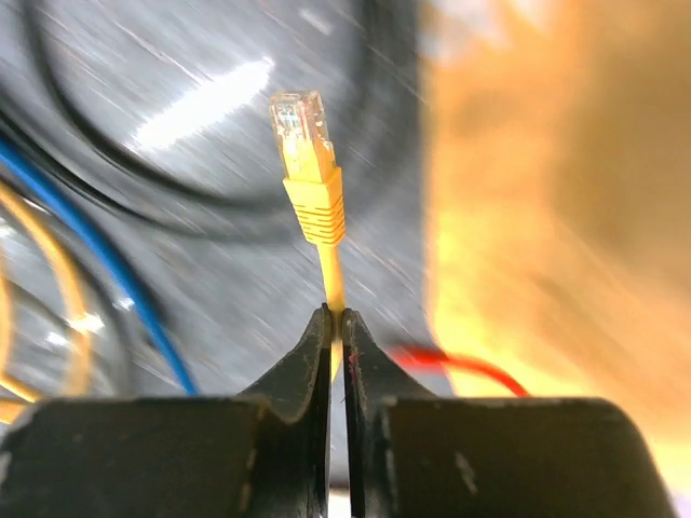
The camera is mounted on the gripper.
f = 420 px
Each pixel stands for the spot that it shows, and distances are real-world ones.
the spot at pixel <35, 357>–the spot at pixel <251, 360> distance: 121 mm
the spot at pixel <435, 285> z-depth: 212 mm
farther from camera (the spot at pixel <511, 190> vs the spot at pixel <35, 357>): the spot at pixel <35, 357>
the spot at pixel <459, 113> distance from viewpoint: 153 mm
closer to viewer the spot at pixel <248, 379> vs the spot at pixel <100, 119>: the spot at pixel <100, 119>
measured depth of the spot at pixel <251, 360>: 251 mm
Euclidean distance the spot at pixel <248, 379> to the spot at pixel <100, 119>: 170 mm
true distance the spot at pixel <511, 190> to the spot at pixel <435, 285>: 64 mm
